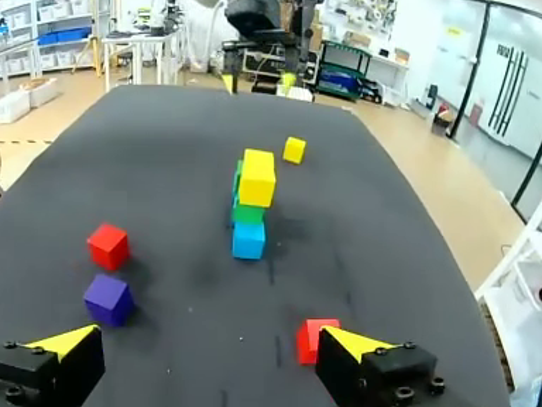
Give me the range from the camera to the spot at <153, 334>. No need to be exact. Say it as you would aloud. -> Nine inches
Who's farther from the camera here, the spot at <332, 197> or the spot at <397, 88>? -> The spot at <397, 88>
Could you figure out which of the spot at <442, 249> and the spot at <130, 291> is farther away? -> The spot at <442, 249>
